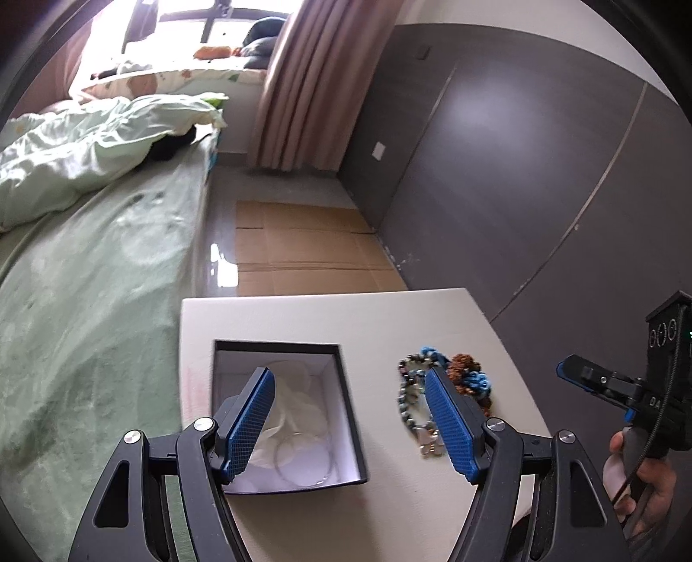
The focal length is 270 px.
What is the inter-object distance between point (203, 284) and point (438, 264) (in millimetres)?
837

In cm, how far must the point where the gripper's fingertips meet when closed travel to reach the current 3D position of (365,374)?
15.0

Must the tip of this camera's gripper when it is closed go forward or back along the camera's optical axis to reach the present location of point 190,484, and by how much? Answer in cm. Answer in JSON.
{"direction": "back", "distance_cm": 8.5}

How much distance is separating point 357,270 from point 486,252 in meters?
0.521

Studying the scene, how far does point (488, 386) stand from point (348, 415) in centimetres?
19.0

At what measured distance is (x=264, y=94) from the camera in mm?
1030

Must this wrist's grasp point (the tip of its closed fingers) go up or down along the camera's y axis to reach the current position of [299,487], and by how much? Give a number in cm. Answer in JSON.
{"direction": "down", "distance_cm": 11.5}

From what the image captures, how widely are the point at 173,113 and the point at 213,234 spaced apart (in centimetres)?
59.8

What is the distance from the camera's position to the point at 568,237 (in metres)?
0.491

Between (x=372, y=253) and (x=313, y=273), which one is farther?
(x=372, y=253)

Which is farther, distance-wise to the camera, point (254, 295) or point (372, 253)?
point (372, 253)

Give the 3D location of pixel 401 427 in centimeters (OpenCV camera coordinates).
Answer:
(5.3, 12.7, 24.2)

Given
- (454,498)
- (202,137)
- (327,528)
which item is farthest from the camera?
(202,137)

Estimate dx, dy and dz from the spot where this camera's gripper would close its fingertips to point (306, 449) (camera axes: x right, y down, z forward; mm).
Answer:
(-34, 89, 65)

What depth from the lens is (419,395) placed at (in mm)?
275

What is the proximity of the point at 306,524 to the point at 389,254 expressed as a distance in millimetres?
1152

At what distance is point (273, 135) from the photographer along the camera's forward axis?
4.030 feet

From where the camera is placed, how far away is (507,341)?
2.261 ft

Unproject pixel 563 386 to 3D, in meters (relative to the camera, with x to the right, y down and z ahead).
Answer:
(0.575, 0.230, 0.510)

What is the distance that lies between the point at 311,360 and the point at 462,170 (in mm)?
872

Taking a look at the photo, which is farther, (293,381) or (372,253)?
(372,253)

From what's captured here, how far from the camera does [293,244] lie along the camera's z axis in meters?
1.077

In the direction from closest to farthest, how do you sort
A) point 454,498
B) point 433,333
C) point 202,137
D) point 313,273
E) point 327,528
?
point 327,528 < point 454,498 < point 433,333 < point 202,137 < point 313,273

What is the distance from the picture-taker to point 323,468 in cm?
18.9

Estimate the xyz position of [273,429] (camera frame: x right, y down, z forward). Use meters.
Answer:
(-0.058, 0.100, 0.183)

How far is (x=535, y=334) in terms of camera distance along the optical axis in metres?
0.602

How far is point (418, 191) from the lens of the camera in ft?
3.279
